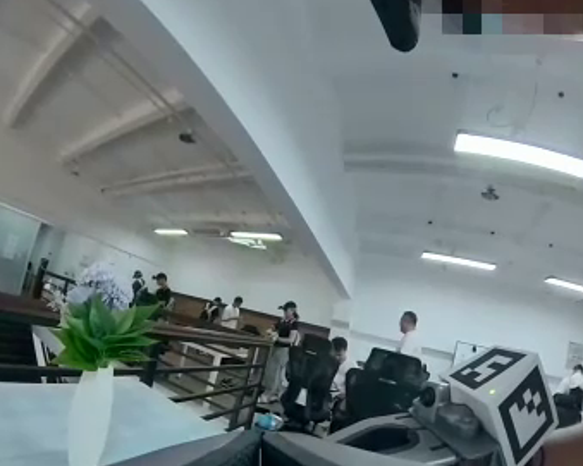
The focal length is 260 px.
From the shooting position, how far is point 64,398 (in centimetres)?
45.9

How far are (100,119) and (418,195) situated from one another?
16.526ft

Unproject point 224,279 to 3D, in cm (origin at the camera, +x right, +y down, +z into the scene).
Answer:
(-152.5, 102.5, 573.1)

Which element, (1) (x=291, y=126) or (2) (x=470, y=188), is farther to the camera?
(2) (x=470, y=188)

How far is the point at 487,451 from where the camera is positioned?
11.4 centimetres

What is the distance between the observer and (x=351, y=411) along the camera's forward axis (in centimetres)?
133.8

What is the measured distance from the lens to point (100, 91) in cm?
309.5

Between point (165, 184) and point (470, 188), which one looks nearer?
point (470, 188)

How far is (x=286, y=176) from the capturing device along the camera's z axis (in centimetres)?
210.0

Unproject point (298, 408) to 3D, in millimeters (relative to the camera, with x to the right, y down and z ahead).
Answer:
(100, 1622, 2064)

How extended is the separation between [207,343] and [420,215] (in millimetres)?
4003

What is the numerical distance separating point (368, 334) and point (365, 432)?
5320 millimetres

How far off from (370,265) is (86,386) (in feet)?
18.35

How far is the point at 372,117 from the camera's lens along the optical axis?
299.9 centimetres

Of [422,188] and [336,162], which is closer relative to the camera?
[336,162]

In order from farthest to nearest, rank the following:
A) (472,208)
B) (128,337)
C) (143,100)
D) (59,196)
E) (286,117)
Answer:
(59,196), (472,208), (143,100), (286,117), (128,337)

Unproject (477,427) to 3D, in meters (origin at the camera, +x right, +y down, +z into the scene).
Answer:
(0.140, 0.127, 0.133)

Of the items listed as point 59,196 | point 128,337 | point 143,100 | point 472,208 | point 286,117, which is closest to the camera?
point 128,337

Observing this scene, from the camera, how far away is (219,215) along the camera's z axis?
18.902 ft

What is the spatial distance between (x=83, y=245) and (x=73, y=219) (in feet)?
2.18

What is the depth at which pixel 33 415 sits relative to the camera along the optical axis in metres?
0.32

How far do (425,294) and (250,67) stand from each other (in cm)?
503.1

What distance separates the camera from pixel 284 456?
7.2cm
